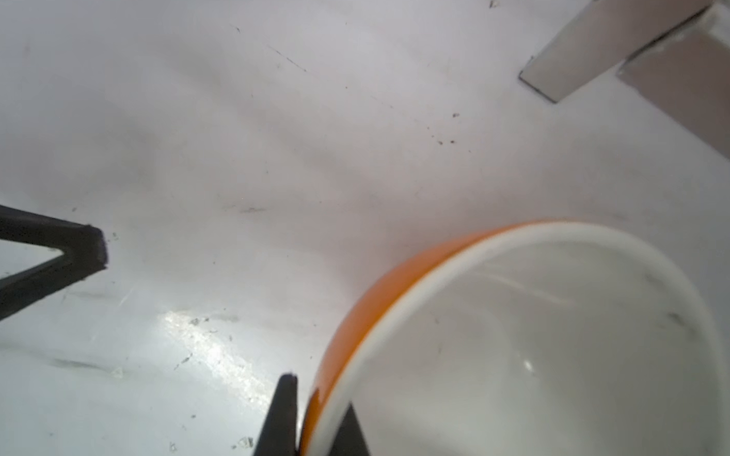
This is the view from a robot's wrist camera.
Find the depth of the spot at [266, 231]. About 16.9 cm
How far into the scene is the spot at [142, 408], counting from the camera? About 17.2 cm
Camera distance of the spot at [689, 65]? About 10.9 cm
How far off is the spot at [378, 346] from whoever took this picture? About 6.9 cm
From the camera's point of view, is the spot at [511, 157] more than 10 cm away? Yes
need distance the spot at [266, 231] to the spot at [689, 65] About 15.7 cm
